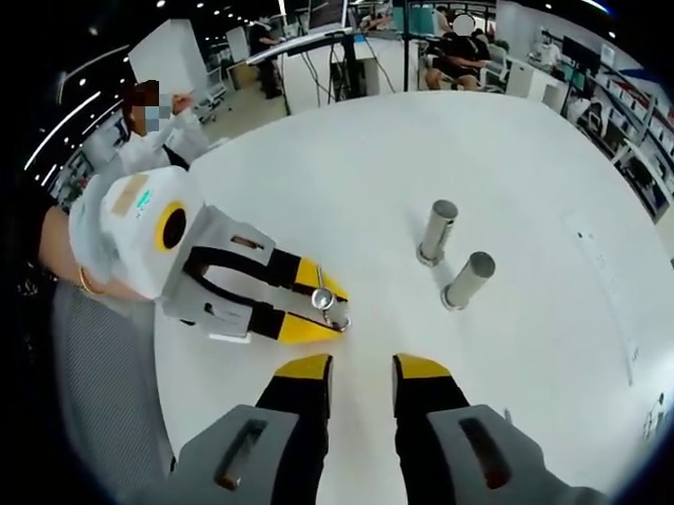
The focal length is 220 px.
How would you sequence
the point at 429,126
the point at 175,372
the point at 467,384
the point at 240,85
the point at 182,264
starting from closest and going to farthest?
the point at 182,264
the point at 467,384
the point at 175,372
the point at 429,126
the point at 240,85

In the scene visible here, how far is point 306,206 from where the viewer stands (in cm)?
25.6

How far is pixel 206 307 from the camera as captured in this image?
4.89 inches

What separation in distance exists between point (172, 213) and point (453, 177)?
0.29m

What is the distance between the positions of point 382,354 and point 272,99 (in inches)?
141.55

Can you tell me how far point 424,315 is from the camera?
0.584ft

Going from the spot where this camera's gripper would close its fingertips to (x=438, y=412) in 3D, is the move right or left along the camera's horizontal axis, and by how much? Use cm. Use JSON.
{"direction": "right", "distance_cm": 2.1}

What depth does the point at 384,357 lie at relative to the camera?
165 millimetres

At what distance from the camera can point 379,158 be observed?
28.8 centimetres

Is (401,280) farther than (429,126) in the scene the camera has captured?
No

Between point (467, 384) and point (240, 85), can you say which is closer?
point (467, 384)

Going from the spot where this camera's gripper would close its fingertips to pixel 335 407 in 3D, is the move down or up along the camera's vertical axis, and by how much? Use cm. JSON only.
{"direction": "down", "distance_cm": 5.8}

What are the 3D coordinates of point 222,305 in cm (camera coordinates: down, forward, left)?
(3.3, 12.9, 8.5)

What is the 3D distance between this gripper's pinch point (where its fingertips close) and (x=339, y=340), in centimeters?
5.3

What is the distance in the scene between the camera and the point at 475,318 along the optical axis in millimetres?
169

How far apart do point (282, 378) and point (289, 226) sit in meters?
0.19

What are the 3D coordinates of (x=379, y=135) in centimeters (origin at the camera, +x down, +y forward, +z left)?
(-19.7, 32.1, -4.6)

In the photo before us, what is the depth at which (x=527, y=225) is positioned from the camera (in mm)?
208

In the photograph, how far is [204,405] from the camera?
0.488 ft

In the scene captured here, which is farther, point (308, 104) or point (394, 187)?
point (308, 104)

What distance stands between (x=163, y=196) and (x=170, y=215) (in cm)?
1.0

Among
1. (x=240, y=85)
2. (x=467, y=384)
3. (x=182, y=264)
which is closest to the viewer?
(x=182, y=264)

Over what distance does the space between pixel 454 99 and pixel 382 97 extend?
180 millimetres

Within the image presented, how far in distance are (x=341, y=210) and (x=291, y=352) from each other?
6.18 inches

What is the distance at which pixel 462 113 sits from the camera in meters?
0.36

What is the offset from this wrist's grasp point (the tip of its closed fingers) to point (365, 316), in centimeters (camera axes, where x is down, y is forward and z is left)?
(-1.1, 5.9, -0.9)

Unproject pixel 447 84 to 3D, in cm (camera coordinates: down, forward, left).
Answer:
(-160.3, 146.9, -89.4)
